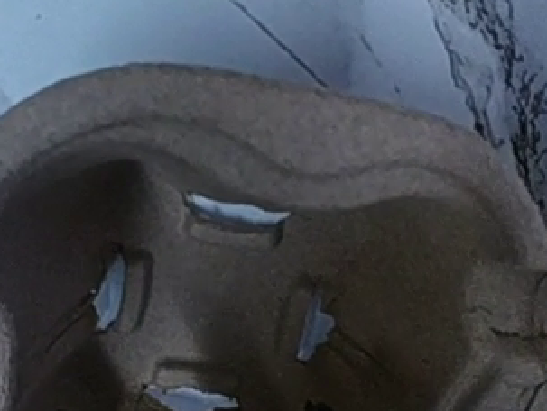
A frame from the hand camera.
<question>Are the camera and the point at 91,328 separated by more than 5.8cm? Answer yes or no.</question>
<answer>Yes.</answer>
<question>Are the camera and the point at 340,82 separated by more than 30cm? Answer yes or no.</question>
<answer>No.</answer>
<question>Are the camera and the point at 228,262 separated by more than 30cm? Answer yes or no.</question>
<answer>No.</answer>
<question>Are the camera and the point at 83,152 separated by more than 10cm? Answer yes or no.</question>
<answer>No.</answer>
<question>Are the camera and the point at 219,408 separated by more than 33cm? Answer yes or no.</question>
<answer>No.</answer>
